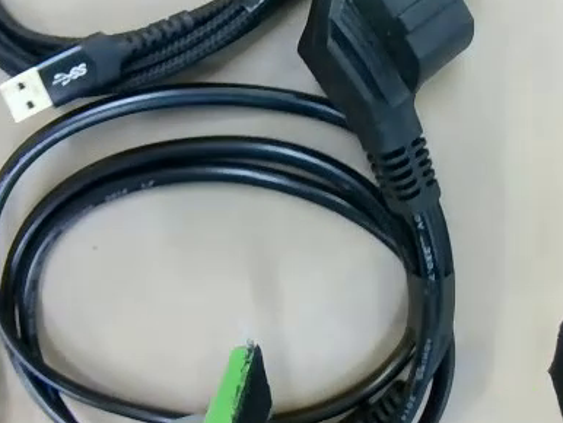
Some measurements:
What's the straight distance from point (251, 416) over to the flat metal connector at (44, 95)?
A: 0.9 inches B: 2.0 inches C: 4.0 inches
C: 4.0 inches
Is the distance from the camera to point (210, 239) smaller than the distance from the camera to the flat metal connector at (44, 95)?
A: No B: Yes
A: No
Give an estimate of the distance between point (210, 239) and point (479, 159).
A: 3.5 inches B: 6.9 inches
A: 3.5 inches
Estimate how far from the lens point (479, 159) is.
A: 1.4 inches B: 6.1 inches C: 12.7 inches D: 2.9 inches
B: 6.1 inches
